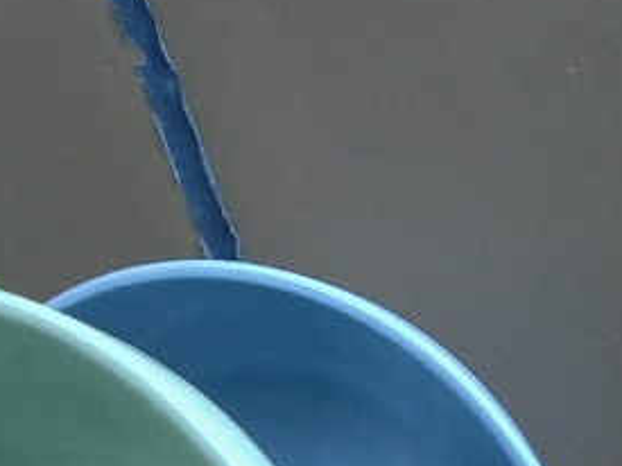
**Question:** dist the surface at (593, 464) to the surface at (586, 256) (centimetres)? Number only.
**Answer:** 4.5

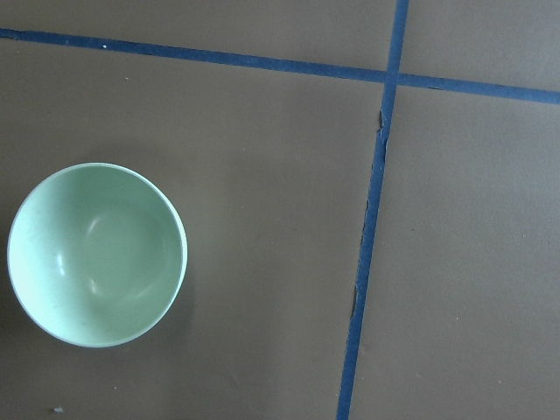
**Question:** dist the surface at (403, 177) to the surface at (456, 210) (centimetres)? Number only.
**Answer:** 5.1

